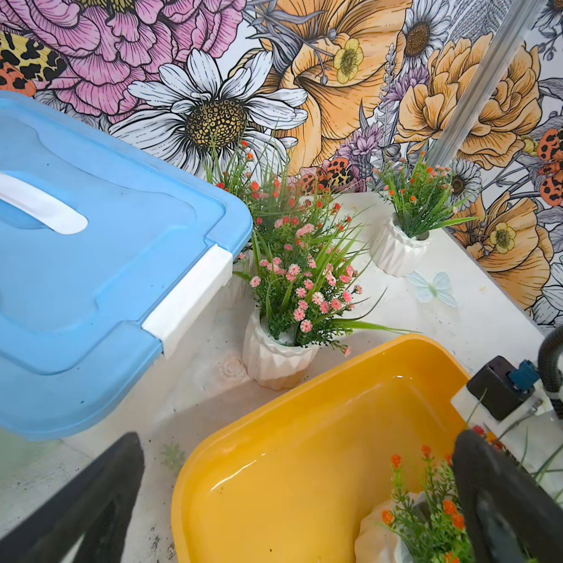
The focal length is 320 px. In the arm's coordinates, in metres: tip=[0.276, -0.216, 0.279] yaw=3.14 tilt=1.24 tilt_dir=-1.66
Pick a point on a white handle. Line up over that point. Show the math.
White handle: at (16, 192)
Going straight down, the gripper lands at: (229, 547)
Offset right in the picture ≈ -0.215 m
Offset up in the picture ≈ 0.194 m
Picture right, in the arm's axes = (cos(yaw), sin(yaw)) = (cos(3.14), sin(3.14)) = (-1.000, 0.002)
Picture up, in the arm's axes = (-sin(yaw), cos(yaw)) = (-0.002, -1.000)
Move = offset right × picture right + offset up × picture up = -0.215 × (-1.000, 0.002) + 0.194 × (-0.002, -1.000) = (0.215, -0.194) m
New position = tip + move = (0.276, -0.216) + (0.215, -0.194) = (0.491, -0.410) m
Distance to move = √(0.215² + (-0.194)²) = 0.290 m
Lined up already (within 0.02 m)? 0.290 ≥ 0.02, so no
